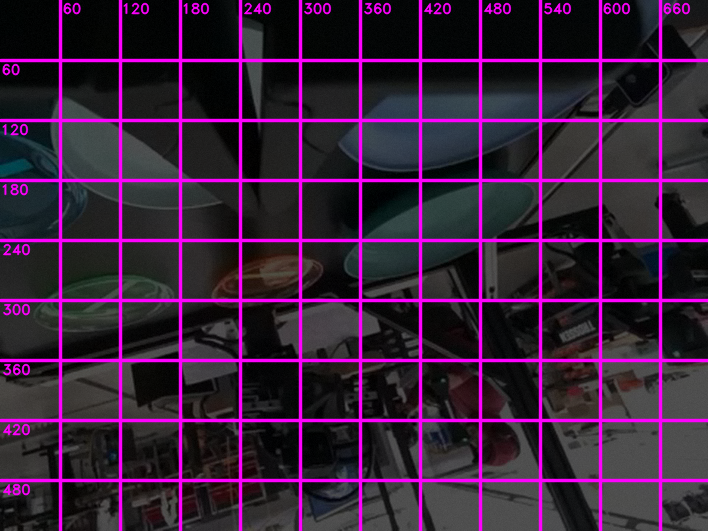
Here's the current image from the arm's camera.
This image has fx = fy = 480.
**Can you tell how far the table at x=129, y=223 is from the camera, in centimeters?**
About 43.1 cm

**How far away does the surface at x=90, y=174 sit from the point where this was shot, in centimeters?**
About 33.5 cm

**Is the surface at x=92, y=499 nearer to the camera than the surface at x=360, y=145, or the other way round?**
The surface at x=360, y=145

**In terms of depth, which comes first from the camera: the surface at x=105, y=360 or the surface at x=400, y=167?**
The surface at x=400, y=167

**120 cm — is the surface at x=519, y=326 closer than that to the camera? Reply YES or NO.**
YES

